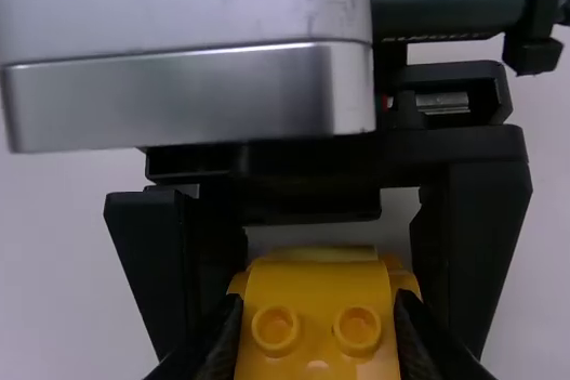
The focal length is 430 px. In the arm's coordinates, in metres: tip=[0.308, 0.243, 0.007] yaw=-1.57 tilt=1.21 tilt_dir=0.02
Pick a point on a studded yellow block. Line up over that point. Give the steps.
Studded yellow block: at (317, 346)
Going straight down, the gripper lands at: (320, 317)
Error right in the image ≈ 0.000 m
Error up in the image ≈ -0.009 m
Image right, in the arm's axes = (cos(yaw), sin(yaw)) = (cos(-1.57), sin(-1.57)) = (0.001, -1.000)
Image up, in the arm's axes = (-sin(yaw), cos(yaw)) = (1.000, 0.001)
Move = error right × image right + error up × image up = 0.000 × (0.001, -1.000) + (-0.009) × (1.000, 0.001) = (-0.009, 0.000) m
New position = tip + move = (0.308, 0.243) + (-0.009, 0.000) = (0.299, 0.243) m
Distance to move = √((-0.009)² + 0.000²) = 0.009 m
Lined up already (within 0.02 m)? 0.009 < 0.02, so yes
